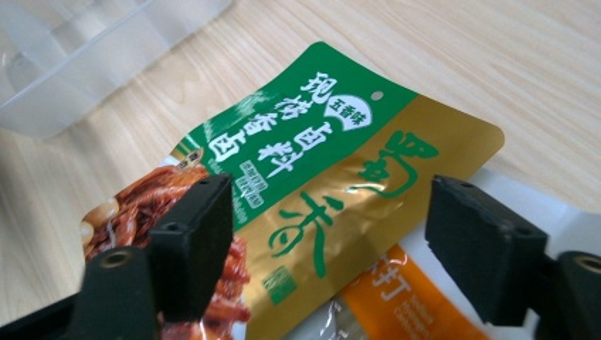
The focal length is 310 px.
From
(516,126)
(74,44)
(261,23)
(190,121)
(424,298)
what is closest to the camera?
(424,298)

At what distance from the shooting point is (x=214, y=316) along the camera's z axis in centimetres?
14.4

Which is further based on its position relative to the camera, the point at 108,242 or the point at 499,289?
the point at 108,242

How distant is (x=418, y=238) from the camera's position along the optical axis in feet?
0.48

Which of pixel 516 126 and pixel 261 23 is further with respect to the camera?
pixel 261 23

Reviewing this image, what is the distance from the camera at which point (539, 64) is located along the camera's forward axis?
210 millimetres

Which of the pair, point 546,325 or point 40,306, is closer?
point 546,325

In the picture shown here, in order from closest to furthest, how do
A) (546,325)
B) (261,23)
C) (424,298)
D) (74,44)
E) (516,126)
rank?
(546,325)
(424,298)
(516,126)
(261,23)
(74,44)

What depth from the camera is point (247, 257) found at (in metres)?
0.16

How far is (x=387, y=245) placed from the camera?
14.4 centimetres

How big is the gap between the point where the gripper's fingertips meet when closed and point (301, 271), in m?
0.05

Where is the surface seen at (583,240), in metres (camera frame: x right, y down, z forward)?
(0.104, 0.026, 0.112)

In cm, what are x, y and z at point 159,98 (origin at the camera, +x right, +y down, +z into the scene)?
(-11.7, -6.0, 25.5)

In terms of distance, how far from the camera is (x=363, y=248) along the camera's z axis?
5.70 inches

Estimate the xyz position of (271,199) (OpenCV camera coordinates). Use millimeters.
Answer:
(-16, 16, 172)

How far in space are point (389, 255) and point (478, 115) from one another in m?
0.12

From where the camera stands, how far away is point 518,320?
0.227 ft

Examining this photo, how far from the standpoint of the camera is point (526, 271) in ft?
0.22

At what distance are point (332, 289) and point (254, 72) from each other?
18.0cm

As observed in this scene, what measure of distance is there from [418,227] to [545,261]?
8.5cm

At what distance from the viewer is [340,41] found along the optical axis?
246mm

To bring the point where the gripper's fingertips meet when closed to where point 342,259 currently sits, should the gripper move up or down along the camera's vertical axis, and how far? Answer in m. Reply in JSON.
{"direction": "down", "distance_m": 0.035}

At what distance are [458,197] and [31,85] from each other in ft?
0.87

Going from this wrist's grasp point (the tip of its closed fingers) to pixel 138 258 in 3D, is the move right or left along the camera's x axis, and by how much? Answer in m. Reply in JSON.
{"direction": "left", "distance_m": 0.042}

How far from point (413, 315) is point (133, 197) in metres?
0.19

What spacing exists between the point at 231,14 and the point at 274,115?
12.7 cm

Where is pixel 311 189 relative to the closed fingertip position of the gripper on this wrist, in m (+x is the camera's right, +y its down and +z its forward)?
(-0.003, 0.004, 0.056)
